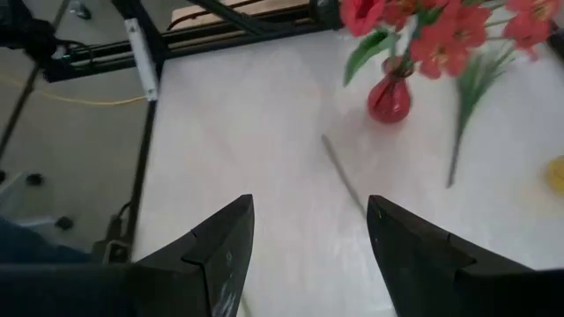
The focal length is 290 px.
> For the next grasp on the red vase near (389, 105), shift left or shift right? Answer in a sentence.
Measured against the claw, the red vase near (389, 105) lies right.
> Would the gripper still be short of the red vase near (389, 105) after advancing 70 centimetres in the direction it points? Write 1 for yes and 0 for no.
0
